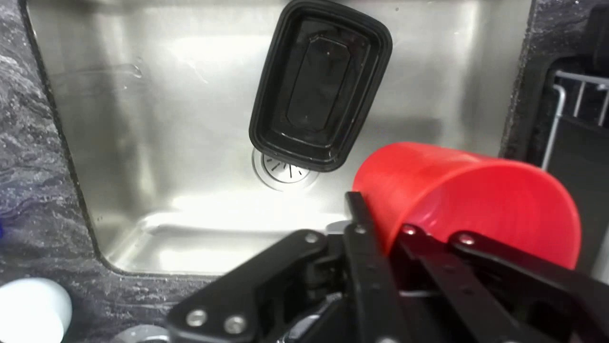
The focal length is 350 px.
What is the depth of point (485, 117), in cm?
44.8
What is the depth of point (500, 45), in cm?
40.6
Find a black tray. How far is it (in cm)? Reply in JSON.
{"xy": [329, 55], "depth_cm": 50.2}
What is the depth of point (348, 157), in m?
0.568
